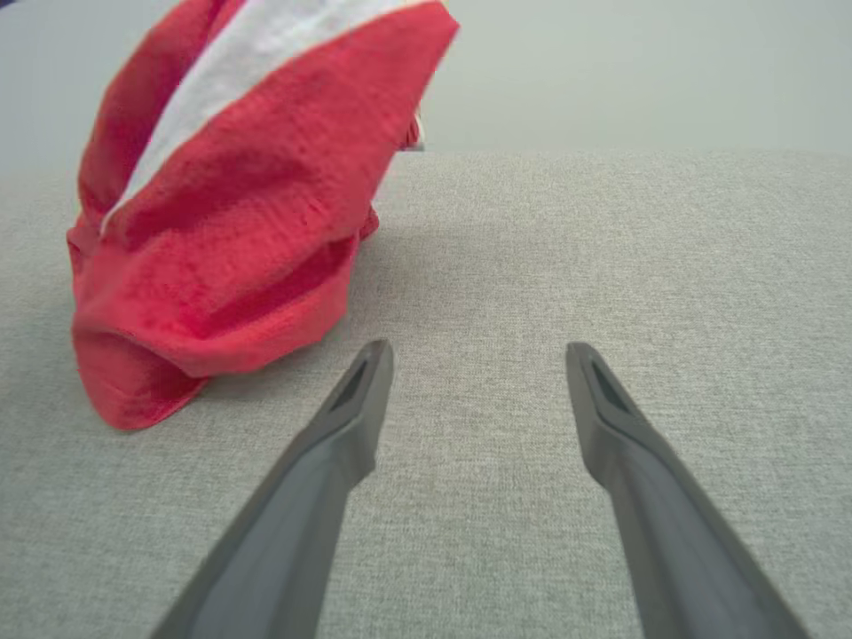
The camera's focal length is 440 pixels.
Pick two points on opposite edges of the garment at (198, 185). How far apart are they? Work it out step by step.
Actual span ~ 12.0 cm
Endpoints: (86, 145), (359, 242)
Span in pixels = sqrt((359 - 86)**2 + (242 - 145)**2) = 290 px
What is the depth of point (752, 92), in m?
0.60
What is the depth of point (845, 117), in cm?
61.1
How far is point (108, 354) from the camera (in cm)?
16.8
